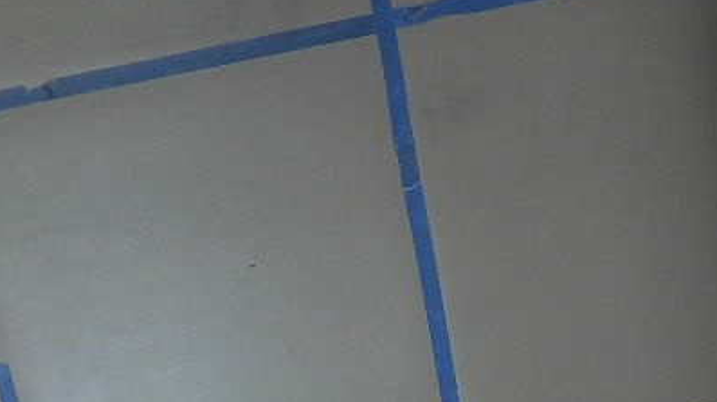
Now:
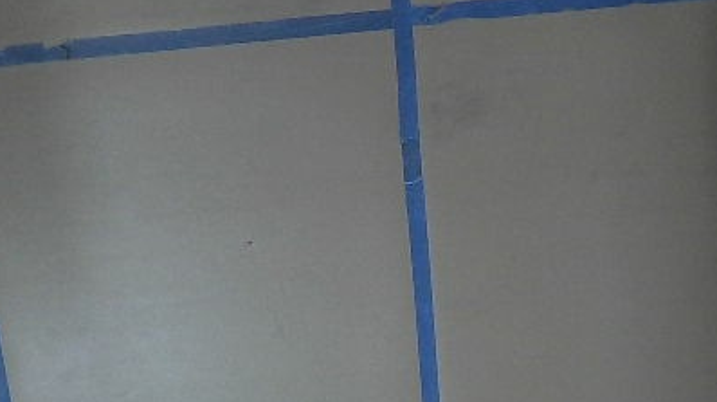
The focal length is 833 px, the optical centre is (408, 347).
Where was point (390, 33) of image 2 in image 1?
[373, 38]
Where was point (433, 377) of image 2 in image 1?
[451, 383]
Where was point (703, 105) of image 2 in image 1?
[703, 78]
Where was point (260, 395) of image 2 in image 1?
out of view
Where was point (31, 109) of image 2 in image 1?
[20, 152]
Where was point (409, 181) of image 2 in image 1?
[408, 187]
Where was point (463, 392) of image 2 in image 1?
[484, 394]
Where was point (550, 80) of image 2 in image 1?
[542, 69]
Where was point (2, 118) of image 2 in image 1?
out of view
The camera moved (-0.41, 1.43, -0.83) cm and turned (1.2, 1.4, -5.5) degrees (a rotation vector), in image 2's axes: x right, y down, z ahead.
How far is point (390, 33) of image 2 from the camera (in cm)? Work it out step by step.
Same point in image 1: (373, 38)
Lens distortion: small
Without the rotation = (373, 38) rotated by (-1.2, -1.4, 5.5) degrees = (382, 55)
Disparity in y = 55 - 33 = 22 px
Pixels from centre = 55 - 347 = -292 px
Depth = (focal length * move down - pixels from centre * move ahead) / disparity = (833 * 1.43 - (-292) * (-0.83)) / 22 = (1191.19 - 242.36) / 22 = 948.83 / 22 = 43.1 cm
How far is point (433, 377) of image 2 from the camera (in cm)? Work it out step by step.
Same point in image 1: (451, 383)
Lens distortion: small
Without the rotation = (451, 383) rotated by (-1.2, -1.4, 5.5) degrees = (426, 403)
Disparity in y = 403 - 377 = 26 px
Pixels from centre = 403 - 347 = 56 px
Depth = (focal length * move down - pixels from centre * move ahead) / disparity = (833 * 1.43 - 56 * (-0.83)) / 26 = (1191.19 - (-46.48)) / 26 = 1237.67 / 26 = 47.6 cm
